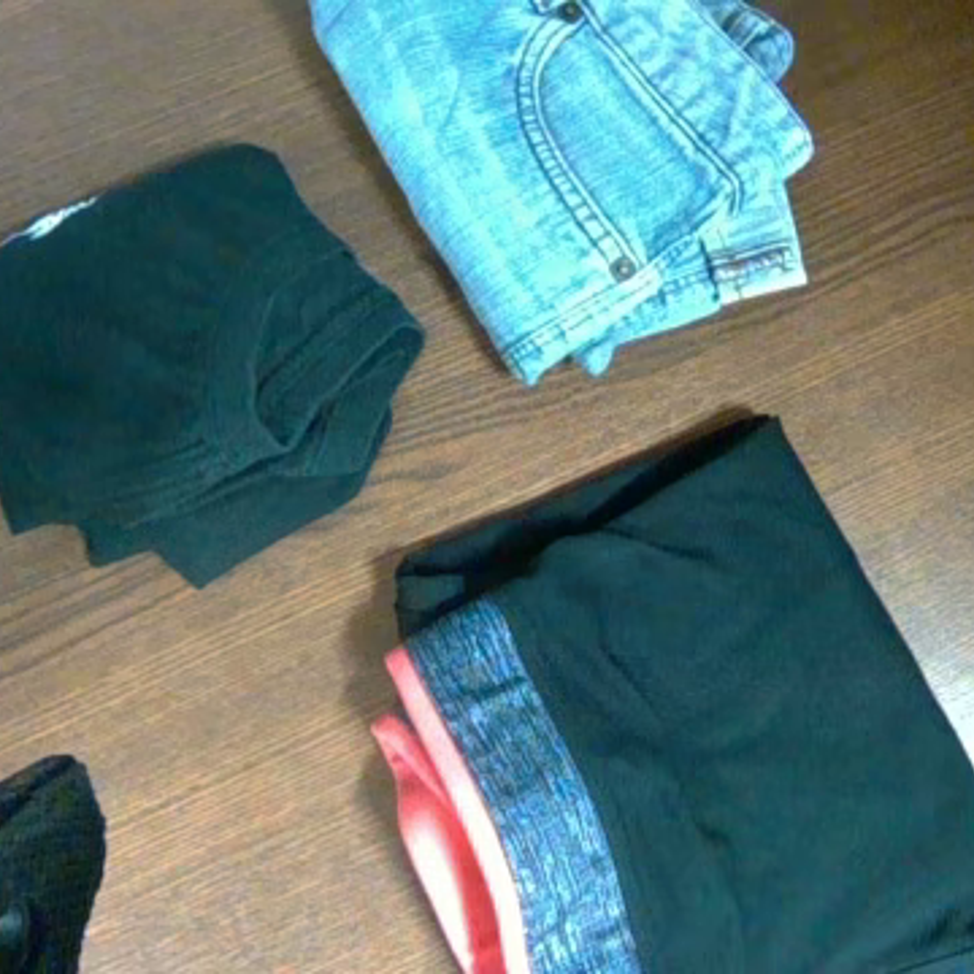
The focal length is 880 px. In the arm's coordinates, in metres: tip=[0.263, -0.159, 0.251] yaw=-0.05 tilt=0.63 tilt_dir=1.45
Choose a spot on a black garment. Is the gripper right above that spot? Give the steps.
Black garment: pixel (182, 339)
Going straight down, the gripper lands at: (483, 704)
Error right in the image ≈ -0.118 m
Error up in the image ≈ 0.134 m
Image right, in the arm's axes = (cos(yaw), sin(yaw)) = (cos(-0.05), sin(-0.05)) = (0.999, -0.050)
Image up, in the arm's axes = (-sin(yaw), cos(yaw)) = (0.050, 0.999)
Move = error right × image right + error up × image up = -0.118 × (0.999, -0.050) + 0.134 × (0.050, 0.999) = (-0.111, 0.140) m
Goal = tip + move = (0.263, -0.159) + (-0.111, 0.140) = (0.152, -0.019) m
Length of the move = √((-0.111)² + 0.140²) = 0.179 m
Lined up (within 0.02 m)? 0.179 ≥ 0.02, so no
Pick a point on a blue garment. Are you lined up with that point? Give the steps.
Blue garment: pixel (591, 133)
Going straight down, the gripper lands at: (483, 704)
Error right in the image ≈ 0.039 m
Error up in the image ≈ 0.221 m
Image right, in the arm's axes = (cos(yaw), sin(yaw)) = (cos(-0.05), sin(-0.05)) = (0.999, -0.050)
Image up, in the arm's axes = (-sin(yaw), cos(yaw)) = (0.050, 0.999)
Move = error right × image right + error up × image up = 0.039 × (0.999, -0.050) + 0.221 × (0.050, 0.999) = (0.050, 0.219) m
Goal = tip + move = (0.263, -0.159) + (0.050, 0.219) = (0.313, 0.060) m
Length of the move = √(0.050² + 0.219²) = 0.225 m
Lined up (within 0.02 m)? 0.225 ≥ 0.02, so no
